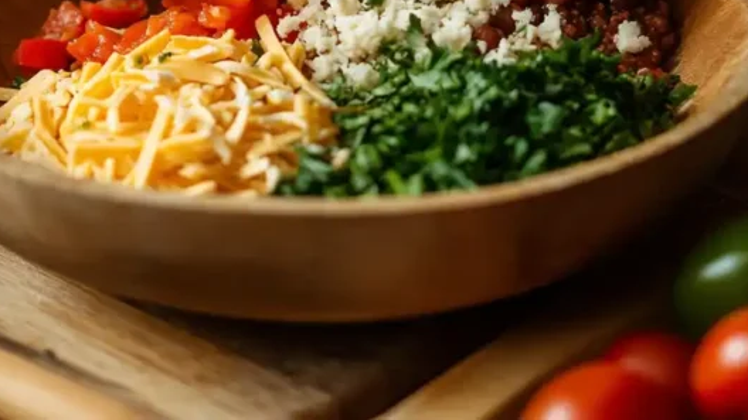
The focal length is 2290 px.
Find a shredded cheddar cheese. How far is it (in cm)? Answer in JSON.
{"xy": [169, 116], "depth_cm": 86.5}
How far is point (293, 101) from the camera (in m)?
0.881
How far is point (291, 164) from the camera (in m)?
0.858
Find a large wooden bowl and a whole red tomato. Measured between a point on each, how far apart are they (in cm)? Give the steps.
Large wooden bowl: pixel (285, 235), depth ≈ 78.3 cm
Whole red tomato: pixel (602, 396), depth ≈ 75.3 cm
Difference across the image ≈ 11.6 cm
Depth difference = 78.3 - 75.3 = 3.0 cm
Distance = √(difference across the image² + depth difference²) = √(11.6² + 3.0²) = 12.0 cm
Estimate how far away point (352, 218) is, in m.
0.778
